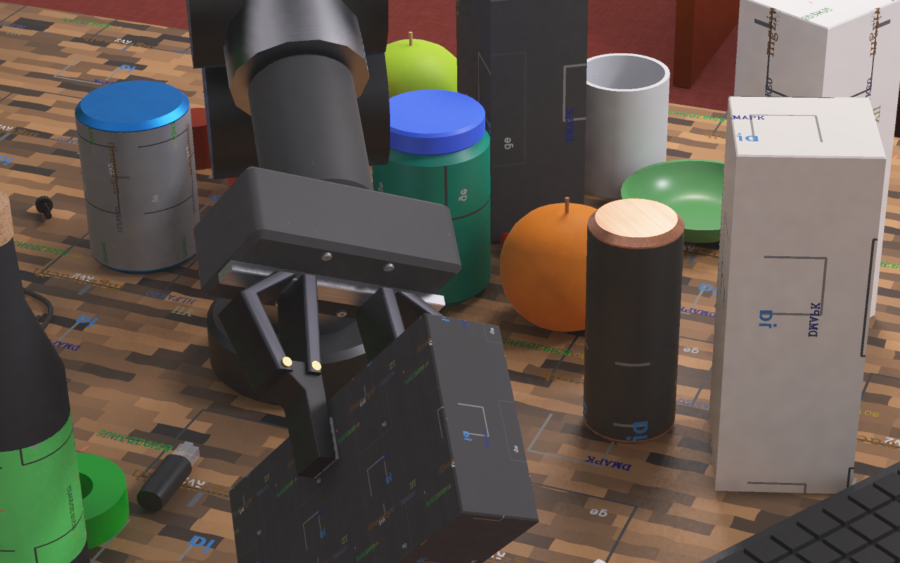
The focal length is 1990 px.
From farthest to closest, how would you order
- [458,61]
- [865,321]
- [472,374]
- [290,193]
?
[458,61], [865,321], [290,193], [472,374]

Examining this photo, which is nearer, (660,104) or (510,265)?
(510,265)

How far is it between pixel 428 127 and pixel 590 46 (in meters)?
2.256

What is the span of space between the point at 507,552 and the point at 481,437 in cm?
24.7

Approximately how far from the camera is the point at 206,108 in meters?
1.138

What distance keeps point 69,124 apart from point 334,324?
0.433 metres

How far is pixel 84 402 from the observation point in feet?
3.869

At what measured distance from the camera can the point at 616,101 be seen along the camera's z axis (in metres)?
1.360

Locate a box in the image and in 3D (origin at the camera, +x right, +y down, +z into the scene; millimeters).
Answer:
(402, 462), at (-20, 76, 830)

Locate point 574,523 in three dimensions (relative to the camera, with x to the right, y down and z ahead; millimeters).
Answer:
(67, 130, 1069)

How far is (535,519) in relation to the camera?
2.652 ft

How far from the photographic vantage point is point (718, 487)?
109.0 cm

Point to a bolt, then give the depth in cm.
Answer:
(44, 206), 138.1 cm

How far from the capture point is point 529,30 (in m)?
1.269

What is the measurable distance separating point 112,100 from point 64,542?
0.400 metres

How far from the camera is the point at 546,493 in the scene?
1.093 meters

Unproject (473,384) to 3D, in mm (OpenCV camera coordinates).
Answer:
(10, 43, 827)

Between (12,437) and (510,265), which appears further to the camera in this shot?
(510,265)

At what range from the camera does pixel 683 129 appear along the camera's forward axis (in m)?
1.493
